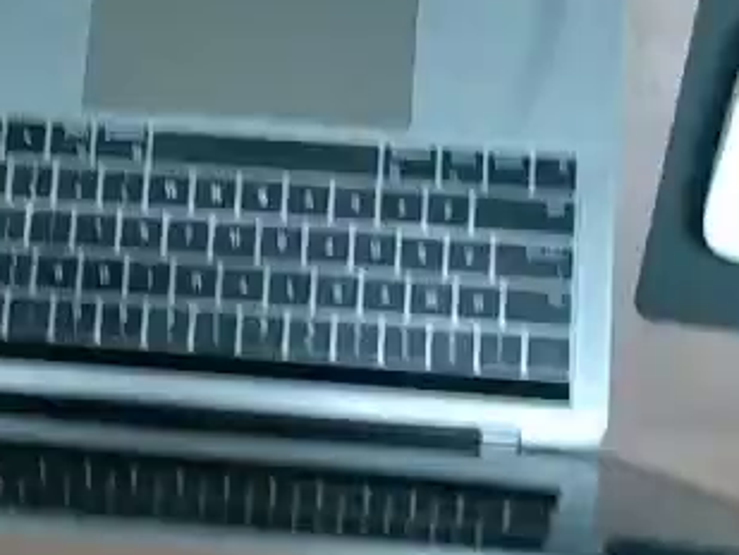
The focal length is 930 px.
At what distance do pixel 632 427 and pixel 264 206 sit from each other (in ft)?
0.716

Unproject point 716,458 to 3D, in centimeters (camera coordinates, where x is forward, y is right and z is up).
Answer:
(47.6, 16.8, -9.0)

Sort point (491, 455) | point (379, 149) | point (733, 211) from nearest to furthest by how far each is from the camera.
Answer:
point (491, 455)
point (379, 149)
point (733, 211)

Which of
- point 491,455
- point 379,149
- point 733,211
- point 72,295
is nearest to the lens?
point 491,455

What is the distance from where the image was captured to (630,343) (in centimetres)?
46.5

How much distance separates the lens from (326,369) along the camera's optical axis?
36.9cm

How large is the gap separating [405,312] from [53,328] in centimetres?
14.2

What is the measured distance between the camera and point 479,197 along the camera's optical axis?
0.392 metres

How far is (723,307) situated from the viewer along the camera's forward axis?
0.466 meters

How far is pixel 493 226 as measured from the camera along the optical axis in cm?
39.0

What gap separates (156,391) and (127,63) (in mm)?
137

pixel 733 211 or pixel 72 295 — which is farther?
pixel 733 211

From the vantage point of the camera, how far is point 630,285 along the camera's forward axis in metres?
0.462

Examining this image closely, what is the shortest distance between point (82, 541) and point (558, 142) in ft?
0.993

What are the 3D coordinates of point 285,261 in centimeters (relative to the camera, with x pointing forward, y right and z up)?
(37.7, -3.4, 0.6)

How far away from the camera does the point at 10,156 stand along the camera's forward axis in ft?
1.225

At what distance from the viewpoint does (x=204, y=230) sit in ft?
1.233

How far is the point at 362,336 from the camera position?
0.373m

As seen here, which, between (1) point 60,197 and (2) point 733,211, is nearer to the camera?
(1) point 60,197

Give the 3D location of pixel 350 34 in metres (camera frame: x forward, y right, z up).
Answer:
(0.400, -0.009, 0.099)

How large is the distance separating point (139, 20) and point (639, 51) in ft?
0.728

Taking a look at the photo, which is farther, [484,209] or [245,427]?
[484,209]

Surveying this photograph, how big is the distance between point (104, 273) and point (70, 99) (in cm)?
7.5
